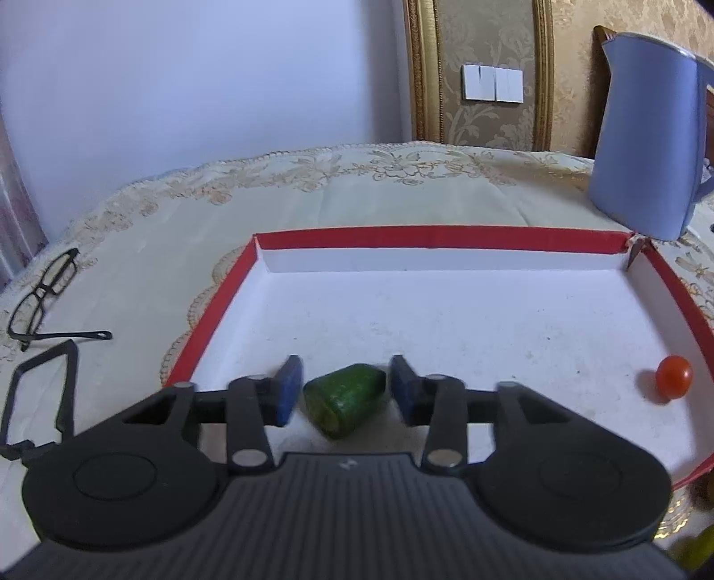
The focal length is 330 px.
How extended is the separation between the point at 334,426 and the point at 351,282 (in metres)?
0.114

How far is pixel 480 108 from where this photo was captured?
680mm

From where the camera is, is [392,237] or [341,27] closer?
[392,237]

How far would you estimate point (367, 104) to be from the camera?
2.420 feet

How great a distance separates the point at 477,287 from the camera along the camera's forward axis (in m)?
0.214

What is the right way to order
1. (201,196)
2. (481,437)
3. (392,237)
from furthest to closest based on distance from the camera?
(201,196)
(392,237)
(481,437)

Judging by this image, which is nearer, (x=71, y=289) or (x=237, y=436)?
(x=237, y=436)

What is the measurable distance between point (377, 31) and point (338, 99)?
0.202 meters

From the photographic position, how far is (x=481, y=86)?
0.643m

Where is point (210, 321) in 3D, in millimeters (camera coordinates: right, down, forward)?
(-78, 22, 177)

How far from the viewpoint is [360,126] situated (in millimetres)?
770

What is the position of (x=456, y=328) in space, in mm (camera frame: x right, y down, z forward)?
(63, 28, 189)

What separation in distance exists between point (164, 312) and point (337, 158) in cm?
34.3

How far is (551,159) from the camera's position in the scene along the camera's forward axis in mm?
448

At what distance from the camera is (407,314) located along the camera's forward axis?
20.2 centimetres

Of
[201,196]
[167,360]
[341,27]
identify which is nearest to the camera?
[167,360]

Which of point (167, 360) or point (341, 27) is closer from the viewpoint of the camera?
point (167, 360)

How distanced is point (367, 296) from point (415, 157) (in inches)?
12.24

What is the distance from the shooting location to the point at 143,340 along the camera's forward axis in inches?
8.15

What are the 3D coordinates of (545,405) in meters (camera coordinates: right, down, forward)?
(0.054, 0.034, 0.075)

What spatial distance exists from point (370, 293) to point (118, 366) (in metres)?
0.185

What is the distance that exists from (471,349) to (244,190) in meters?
0.343

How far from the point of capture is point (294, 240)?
0.774 ft
